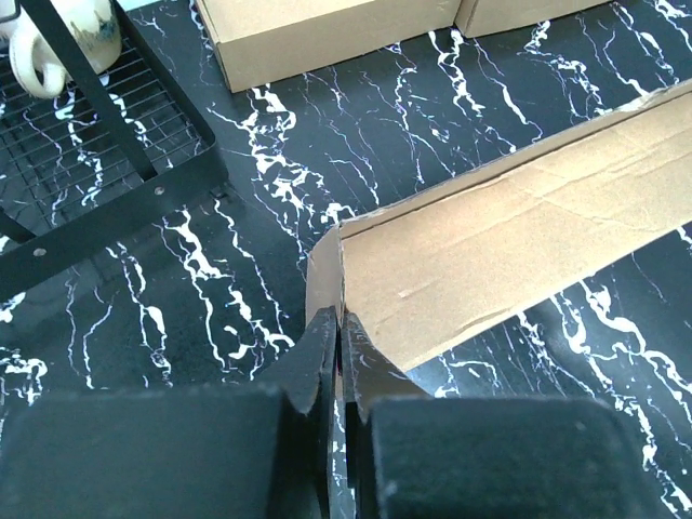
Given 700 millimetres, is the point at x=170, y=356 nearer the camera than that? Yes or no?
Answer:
Yes.
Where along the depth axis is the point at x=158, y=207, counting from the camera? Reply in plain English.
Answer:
The camera is separated from the point at x=158, y=207 by 347 millimetres.
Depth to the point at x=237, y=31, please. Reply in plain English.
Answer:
The point at x=237, y=31 lies at roughly 379 millimetres from the camera.
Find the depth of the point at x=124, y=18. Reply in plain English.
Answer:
The estimated depth of the point at x=124, y=18 from the camera is 396 millimetres.
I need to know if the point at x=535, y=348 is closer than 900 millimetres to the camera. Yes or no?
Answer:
Yes.
